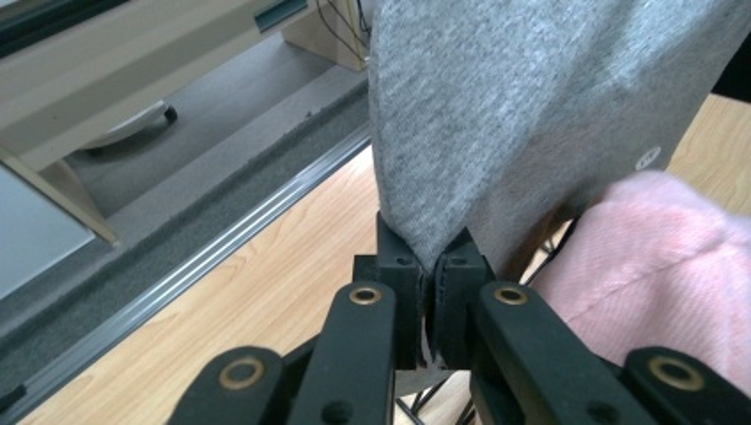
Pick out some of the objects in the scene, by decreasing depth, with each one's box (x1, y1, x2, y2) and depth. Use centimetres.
1. beige desk: [0, 0, 367, 243], 98.8 cm
2. beige desk: [25, 97, 751, 425], 37.3 cm
3. pink cloth: [533, 172, 751, 395], 12.1 cm

